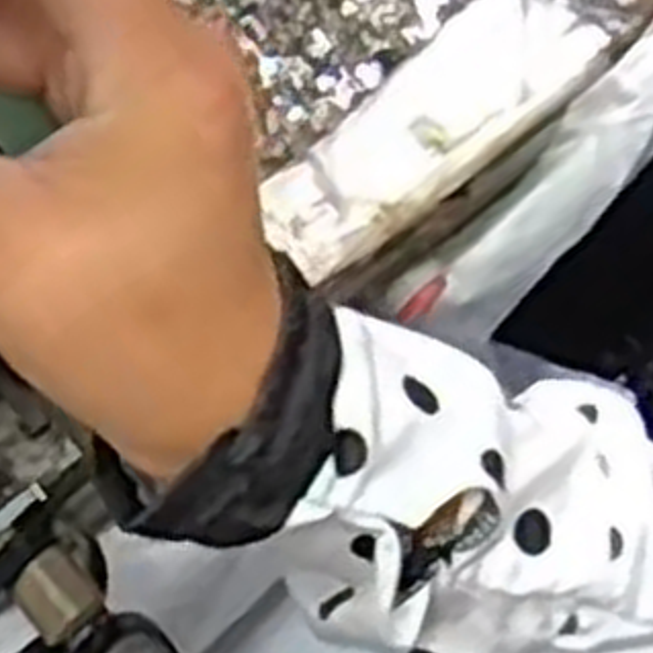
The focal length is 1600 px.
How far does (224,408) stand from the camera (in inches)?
11.51

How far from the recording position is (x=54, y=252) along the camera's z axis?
10.70 inches

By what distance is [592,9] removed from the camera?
0.469 m

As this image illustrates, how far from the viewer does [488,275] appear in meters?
0.524

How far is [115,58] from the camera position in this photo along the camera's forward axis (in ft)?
0.860

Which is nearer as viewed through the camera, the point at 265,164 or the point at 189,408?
the point at 189,408

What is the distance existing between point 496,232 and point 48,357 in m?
0.262

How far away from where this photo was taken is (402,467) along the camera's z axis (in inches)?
12.28

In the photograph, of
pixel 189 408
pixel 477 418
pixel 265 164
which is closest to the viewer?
pixel 189 408

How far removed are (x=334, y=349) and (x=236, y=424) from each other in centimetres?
2.8

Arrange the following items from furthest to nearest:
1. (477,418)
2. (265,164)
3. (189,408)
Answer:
(265,164), (477,418), (189,408)

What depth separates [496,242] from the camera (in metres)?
0.520

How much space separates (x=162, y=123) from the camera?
266 millimetres

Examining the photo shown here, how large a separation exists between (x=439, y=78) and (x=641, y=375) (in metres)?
0.717

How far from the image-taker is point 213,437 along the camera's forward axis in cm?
29.4

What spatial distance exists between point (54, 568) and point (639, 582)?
5.42 inches

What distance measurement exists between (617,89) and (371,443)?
259mm

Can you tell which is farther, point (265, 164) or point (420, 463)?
point (265, 164)

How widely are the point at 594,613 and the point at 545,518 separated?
0.84 inches

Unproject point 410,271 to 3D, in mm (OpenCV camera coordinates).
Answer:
(25, -17, 481)

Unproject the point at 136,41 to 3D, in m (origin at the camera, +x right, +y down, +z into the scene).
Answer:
(-0.031, -0.047, 0.263)

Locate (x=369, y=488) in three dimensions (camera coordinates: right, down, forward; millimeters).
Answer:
(8, 30, 309)
